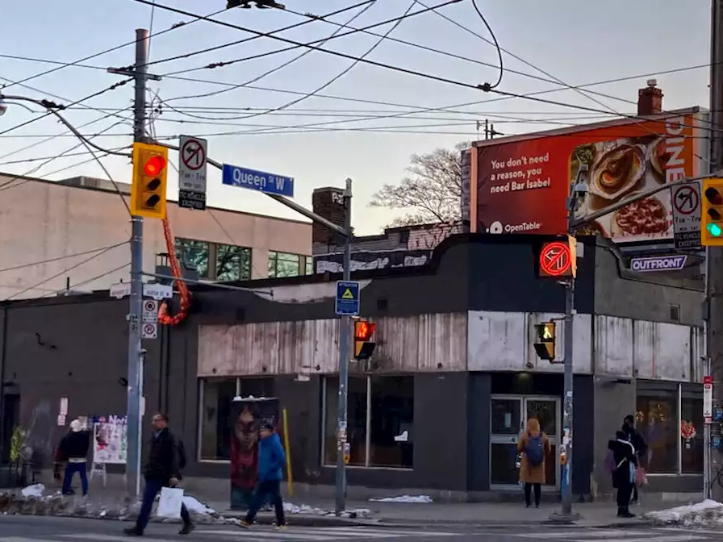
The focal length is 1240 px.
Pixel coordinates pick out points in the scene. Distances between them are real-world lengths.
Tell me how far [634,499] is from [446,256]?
6732 mm

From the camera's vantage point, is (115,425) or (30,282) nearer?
(115,425)

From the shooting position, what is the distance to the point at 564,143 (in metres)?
36.6

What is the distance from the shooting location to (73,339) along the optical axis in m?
34.6

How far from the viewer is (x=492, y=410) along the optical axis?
27.0 m

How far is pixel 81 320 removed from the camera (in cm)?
3444

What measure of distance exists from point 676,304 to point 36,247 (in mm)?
31365

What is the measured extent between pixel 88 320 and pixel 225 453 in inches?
249

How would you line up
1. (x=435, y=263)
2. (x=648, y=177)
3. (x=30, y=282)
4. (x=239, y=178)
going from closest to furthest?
(x=239, y=178)
(x=435, y=263)
(x=648, y=177)
(x=30, y=282)

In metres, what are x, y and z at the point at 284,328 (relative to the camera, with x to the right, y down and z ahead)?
(-1.86, 1.39, 29.91)

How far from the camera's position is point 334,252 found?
4982 centimetres

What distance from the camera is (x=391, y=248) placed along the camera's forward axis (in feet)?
157

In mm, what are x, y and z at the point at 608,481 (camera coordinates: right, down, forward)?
(5471, 4684, 27398)

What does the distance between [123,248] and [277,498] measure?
38.0m

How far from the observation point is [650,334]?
94.9 feet

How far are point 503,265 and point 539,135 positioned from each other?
11.1 meters

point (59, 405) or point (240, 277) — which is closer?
point (59, 405)

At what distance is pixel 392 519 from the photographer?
22587 millimetres

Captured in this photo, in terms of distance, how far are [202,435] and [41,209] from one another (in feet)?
80.8

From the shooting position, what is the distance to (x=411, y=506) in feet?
84.1

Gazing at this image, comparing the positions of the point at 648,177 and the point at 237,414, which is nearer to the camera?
the point at 237,414

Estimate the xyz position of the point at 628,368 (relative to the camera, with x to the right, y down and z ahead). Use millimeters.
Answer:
(6126, 2227, 28258)

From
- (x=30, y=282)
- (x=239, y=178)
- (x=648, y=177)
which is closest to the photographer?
(x=239, y=178)
